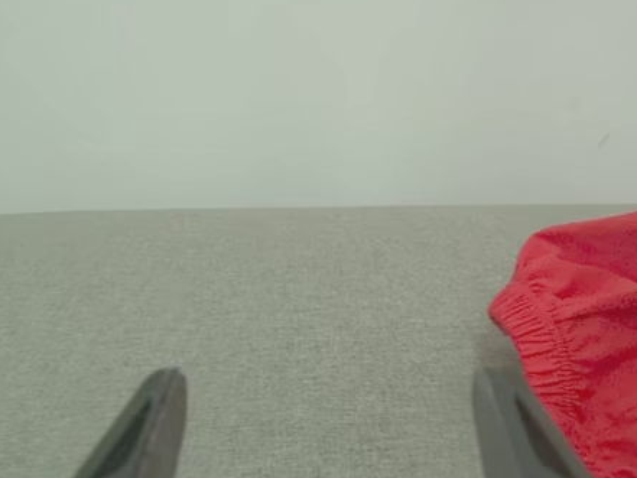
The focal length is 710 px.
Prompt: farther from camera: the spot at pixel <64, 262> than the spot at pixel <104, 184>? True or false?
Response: False.

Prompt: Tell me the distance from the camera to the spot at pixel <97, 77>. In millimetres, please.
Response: 642 mm.

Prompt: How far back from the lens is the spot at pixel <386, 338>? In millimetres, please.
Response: 319 mm.

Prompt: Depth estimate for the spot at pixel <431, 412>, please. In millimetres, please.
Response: 273 mm.

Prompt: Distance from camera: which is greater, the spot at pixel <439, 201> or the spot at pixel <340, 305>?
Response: The spot at pixel <439, 201>.

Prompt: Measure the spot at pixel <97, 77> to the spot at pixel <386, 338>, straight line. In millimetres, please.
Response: 433 mm.

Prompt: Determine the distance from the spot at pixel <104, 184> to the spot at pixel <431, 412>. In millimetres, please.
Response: 484 mm.

